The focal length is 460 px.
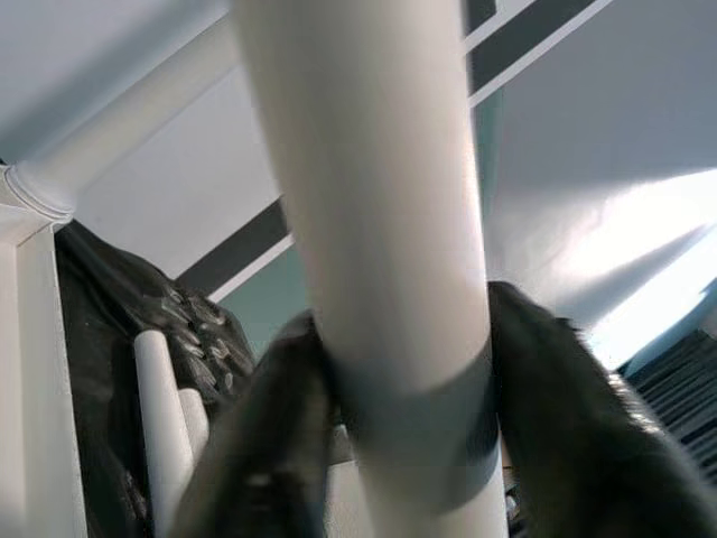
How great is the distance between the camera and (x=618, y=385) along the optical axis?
6.2 cm

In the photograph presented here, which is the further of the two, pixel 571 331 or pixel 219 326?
pixel 219 326

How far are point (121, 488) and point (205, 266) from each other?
51.4 centimetres

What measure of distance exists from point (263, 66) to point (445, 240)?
3.5cm

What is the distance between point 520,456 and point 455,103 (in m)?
0.053

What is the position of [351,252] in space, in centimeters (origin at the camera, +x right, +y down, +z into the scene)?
(-0.1, -0.3, 6.4)

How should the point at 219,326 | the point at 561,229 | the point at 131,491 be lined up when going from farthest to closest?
the point at 561,229
the point at 219,326
the point at 131,491

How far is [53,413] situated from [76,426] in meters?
0.030

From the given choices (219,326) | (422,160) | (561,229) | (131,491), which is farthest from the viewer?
(561,229)

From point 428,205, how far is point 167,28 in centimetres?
55.4

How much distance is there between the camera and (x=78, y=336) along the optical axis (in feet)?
1.180

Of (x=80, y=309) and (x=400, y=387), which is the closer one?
(x=400, y=387)

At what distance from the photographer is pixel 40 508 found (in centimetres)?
24.9

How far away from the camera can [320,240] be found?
6.6 centimetres

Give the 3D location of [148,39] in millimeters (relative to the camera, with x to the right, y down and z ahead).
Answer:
(-235, -262, 496)

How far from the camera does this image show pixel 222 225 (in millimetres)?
737

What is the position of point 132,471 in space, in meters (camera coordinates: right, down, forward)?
(-0.154, 0.134, 0.305)

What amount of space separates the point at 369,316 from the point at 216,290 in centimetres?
78.3

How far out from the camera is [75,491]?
251 mm

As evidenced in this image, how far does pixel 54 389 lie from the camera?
0.921 ft

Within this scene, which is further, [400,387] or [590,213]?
[590,213]

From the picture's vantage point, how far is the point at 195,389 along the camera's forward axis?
0.441 m

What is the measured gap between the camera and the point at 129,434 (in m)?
0.326
